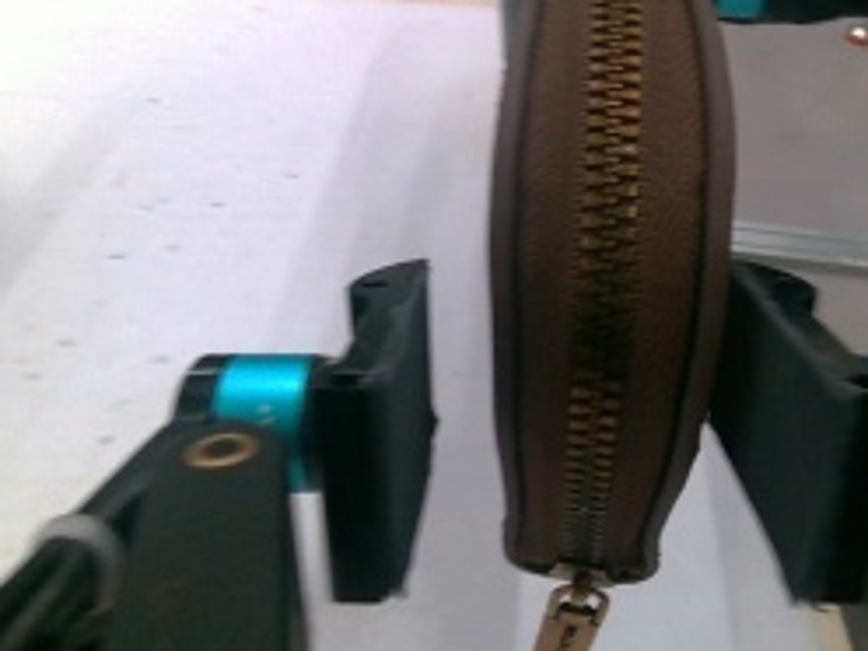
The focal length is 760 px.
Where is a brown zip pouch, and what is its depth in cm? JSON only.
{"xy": [614, 173], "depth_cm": 8.4}
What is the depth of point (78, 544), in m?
0.07
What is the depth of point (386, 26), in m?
0.41
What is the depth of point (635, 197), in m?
0.09
